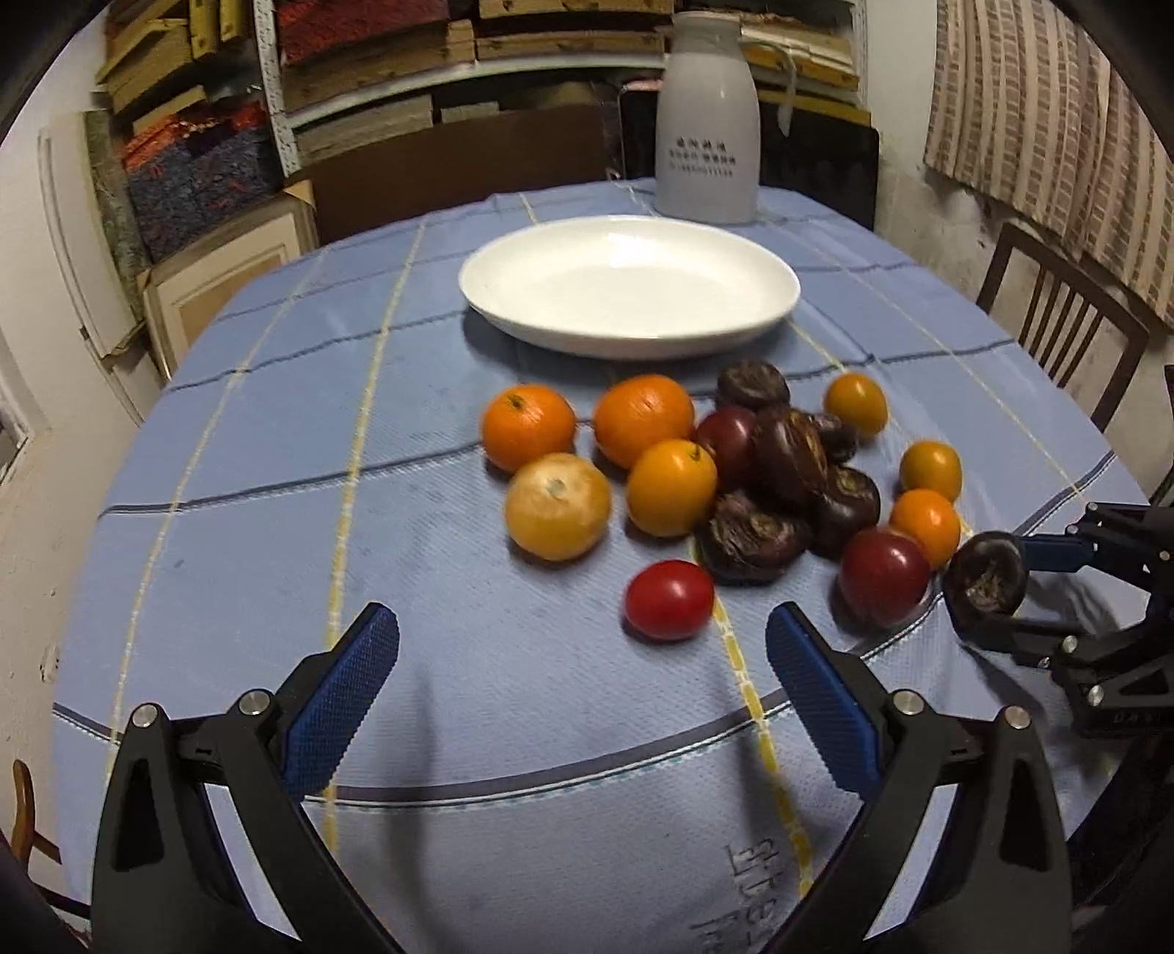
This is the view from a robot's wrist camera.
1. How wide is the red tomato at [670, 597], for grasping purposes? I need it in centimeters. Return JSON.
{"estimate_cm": 3.0}
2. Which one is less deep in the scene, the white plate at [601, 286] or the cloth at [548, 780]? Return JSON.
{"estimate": "cloth"}
